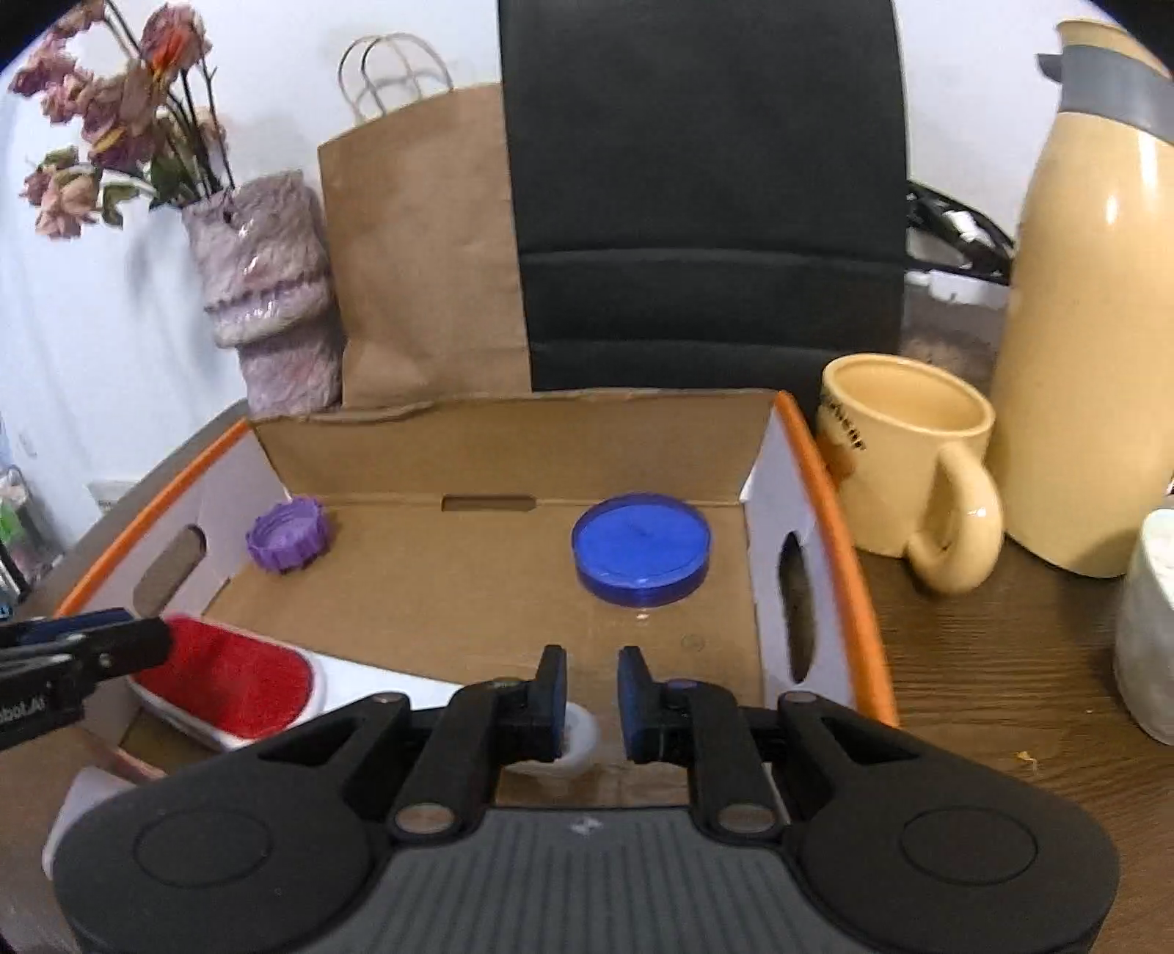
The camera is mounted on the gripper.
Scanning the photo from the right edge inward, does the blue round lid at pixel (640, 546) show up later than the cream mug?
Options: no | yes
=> yes
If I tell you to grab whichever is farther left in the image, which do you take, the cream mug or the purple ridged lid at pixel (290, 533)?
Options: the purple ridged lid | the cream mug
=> the purple ridged lid
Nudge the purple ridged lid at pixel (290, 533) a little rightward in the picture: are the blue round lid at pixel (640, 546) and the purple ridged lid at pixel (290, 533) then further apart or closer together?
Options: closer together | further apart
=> closer together
